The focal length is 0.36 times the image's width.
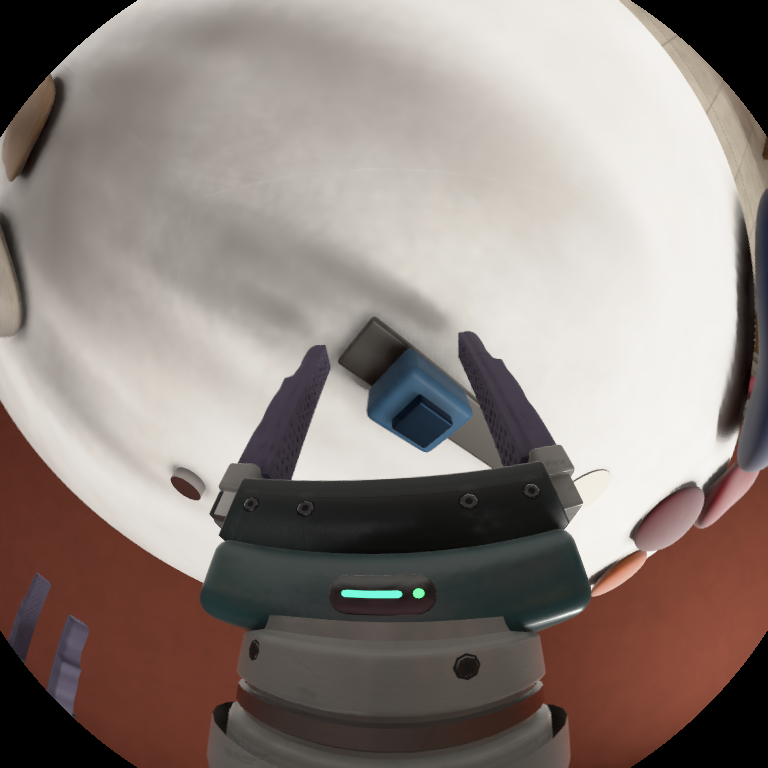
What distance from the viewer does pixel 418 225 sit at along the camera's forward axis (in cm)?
15.8

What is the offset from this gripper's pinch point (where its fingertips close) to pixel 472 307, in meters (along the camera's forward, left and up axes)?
(0.019, -0.059, 0.034)

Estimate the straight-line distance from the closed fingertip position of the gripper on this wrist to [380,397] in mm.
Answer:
32

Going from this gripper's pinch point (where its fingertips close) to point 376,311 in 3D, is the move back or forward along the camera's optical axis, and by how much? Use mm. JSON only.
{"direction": "forward", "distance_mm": 23}

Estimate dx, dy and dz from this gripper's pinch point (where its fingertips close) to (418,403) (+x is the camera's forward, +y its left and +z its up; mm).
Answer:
(-5, -15, -32)

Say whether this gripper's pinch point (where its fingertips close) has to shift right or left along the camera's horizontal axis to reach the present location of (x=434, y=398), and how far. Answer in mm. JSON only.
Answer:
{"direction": "right", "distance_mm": 26}

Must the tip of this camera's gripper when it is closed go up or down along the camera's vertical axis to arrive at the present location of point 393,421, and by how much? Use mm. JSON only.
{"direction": "down", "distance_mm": 45}

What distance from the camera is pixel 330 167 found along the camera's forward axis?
0.449ft

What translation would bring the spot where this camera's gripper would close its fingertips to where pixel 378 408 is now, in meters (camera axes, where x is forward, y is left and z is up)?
(0.009, 0.009, -0.037)

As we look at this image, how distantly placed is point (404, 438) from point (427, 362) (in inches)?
2.16

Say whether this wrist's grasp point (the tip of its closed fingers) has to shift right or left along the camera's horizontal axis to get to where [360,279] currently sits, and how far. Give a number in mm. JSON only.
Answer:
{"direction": "left", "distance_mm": 21}

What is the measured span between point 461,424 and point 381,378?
0.064 metres

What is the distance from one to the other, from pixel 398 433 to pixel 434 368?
51 mm

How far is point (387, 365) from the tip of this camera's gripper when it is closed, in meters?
0.035

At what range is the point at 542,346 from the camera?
0.655ft

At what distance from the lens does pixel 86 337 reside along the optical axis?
0.194 metres

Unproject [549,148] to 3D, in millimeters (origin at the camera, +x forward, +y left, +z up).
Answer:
(118, -117, 166)

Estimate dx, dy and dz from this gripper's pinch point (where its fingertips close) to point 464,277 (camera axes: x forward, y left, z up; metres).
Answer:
(0.008, -0.050, 0.053)

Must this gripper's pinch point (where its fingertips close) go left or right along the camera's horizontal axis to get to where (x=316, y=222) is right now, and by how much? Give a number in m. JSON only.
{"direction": "left", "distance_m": 0.050}

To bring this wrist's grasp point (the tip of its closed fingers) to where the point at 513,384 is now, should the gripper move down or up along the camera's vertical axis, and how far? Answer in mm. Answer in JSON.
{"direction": "down", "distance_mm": 21}
